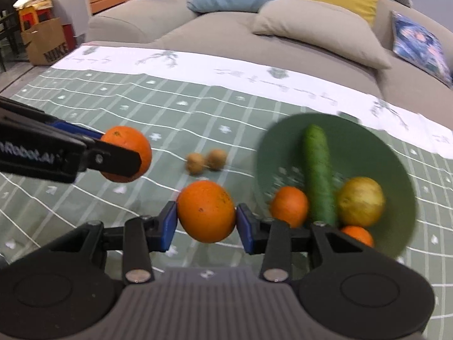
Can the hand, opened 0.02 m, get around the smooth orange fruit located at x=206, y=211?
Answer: No
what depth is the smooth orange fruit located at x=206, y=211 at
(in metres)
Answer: It's roughly 0.128 m from the lens.
